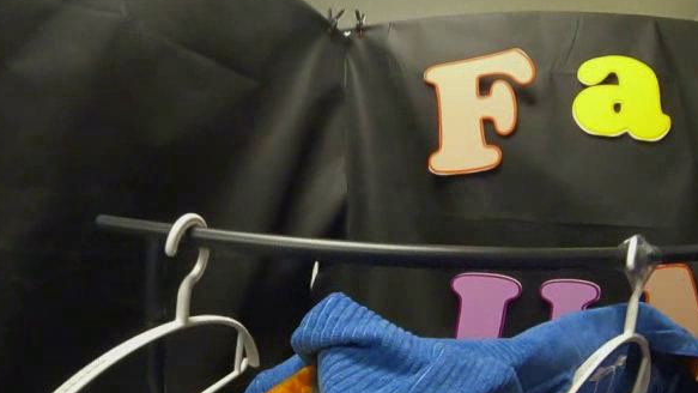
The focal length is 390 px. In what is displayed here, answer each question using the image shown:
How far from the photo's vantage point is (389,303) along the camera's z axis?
828 millimetres

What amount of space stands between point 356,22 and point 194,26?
2.469 feet

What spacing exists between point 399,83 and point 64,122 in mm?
821

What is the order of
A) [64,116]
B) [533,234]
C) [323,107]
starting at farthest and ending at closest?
[323,107], [533,234], [64,116]

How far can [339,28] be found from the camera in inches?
44.27

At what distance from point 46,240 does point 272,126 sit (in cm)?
52.0

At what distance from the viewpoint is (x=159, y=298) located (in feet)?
0.78

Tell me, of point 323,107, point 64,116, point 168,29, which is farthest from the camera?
point 323,107

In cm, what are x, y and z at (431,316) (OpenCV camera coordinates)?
(17.8, 29.2, 76.9)

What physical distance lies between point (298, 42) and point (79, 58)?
0.59 m

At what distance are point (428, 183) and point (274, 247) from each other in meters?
0.65

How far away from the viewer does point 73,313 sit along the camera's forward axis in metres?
0.38

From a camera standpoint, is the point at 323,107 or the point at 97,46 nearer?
the point at 97,46

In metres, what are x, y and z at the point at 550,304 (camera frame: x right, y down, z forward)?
(0.386, 0.235, 0.634)

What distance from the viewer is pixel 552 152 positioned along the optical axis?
71.4 centimetres

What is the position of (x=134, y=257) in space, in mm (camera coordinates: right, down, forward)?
(-300, 98, 473)

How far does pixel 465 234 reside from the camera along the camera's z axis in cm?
76.0

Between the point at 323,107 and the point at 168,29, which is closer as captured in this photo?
the point at 168,29

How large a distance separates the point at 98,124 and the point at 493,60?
2.812 ft

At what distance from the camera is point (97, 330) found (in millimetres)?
407

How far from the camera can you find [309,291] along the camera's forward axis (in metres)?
0.88

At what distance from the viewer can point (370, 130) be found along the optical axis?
0.98 m
